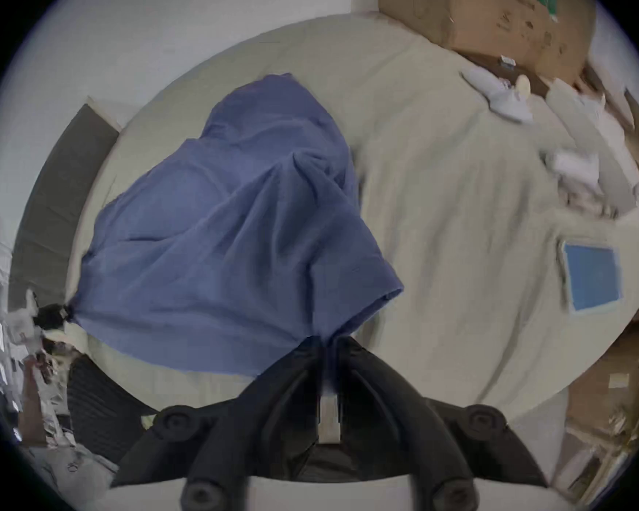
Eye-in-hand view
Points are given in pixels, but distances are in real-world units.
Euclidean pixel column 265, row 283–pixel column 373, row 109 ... 0.21 m
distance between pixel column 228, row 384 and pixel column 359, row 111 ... 0.30 m
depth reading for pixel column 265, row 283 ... 0.15 m
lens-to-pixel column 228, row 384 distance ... 0.14 m
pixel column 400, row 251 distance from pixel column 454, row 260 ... 0.04 m
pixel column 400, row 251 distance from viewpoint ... 0.14 m
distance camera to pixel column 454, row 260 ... 0.13 m
